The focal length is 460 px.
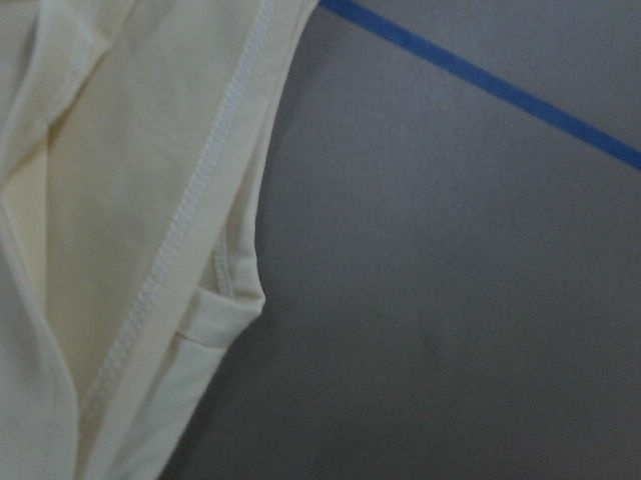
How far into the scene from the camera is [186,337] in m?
0.167

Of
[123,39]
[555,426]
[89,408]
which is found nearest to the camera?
[89,408]

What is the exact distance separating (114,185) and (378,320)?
4.57 inches

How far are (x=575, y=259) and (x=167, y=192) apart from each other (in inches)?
7.39

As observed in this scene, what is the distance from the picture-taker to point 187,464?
0.550 feet

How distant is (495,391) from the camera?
200 millimetres

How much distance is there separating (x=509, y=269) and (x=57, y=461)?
192 millimetres

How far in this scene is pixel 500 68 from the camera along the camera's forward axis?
231 mm

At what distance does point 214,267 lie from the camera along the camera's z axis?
0.585ft

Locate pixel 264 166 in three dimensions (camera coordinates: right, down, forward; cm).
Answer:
(-2.4, -3.0, 19.3)

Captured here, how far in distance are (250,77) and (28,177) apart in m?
0.091

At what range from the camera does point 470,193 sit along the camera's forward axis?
21.4 centimetres

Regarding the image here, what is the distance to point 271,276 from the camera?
18.6 cm

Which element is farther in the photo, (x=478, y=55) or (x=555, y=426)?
(x=478, y=55)

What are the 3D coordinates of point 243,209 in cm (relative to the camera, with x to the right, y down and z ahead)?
(-3.1, -1.2, 18.4)

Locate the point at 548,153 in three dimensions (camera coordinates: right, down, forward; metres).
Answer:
(0.112, -0.042, 0.229)

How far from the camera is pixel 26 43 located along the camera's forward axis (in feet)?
0.554

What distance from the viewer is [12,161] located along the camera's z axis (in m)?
0.165

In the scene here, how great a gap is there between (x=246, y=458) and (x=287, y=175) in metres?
0.112

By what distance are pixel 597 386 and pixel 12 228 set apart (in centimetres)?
25.1

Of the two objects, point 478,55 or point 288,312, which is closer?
point 288,312

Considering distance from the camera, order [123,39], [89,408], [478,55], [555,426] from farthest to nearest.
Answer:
1. [478,55]
2. [555,426]
3. [123,39]
4. [89,408]

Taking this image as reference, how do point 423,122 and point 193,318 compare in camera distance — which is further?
point 423,122
